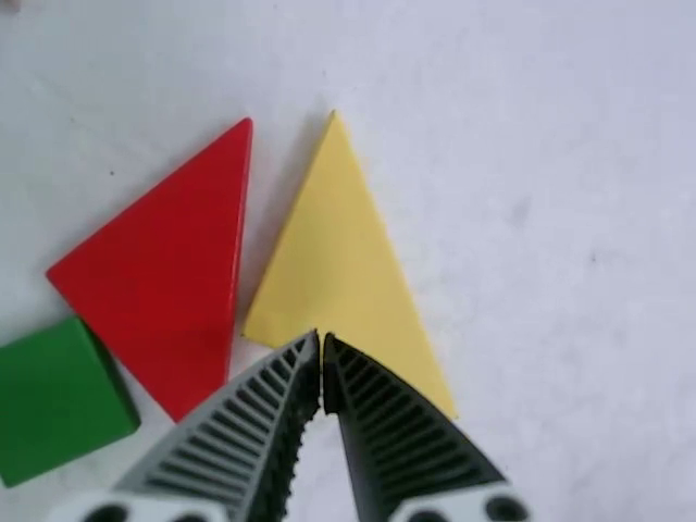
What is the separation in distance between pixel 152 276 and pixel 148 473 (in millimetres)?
54

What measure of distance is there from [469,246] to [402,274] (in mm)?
23

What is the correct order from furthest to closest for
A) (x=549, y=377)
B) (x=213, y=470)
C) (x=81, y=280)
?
1. (x=549, y=377)
2. (x=81, y=280)
3. (x=213, y=470)

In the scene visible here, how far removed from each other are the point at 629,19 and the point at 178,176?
132mm

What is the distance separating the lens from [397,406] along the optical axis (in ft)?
0.326

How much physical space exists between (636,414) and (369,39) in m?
0.136

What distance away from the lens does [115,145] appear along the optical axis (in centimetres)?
12.9

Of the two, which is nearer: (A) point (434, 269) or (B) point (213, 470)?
(B) point (213, 470)

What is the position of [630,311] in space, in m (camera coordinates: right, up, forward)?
(0.087, -0.017, 0.148)

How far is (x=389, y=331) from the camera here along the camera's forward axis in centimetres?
13.3

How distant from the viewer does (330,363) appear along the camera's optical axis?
0.114 meters

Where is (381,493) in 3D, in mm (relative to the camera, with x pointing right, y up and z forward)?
(7, -40, 82)

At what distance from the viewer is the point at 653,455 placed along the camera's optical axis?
0.154m

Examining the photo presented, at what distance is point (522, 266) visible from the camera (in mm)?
143

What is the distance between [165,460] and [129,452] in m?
0.059

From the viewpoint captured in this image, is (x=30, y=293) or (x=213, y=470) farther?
(x=30, y=293)

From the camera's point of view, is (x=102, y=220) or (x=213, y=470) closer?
(x=213, y=470)

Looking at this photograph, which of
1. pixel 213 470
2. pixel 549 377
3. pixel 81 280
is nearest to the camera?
pixel 213 470

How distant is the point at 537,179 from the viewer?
0.141 m

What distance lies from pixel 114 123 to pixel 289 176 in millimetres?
47

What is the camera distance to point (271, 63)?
0.131 meters

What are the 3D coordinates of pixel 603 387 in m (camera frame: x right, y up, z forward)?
(0.080, -0.040, 0.149)

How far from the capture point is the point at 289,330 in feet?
0.424
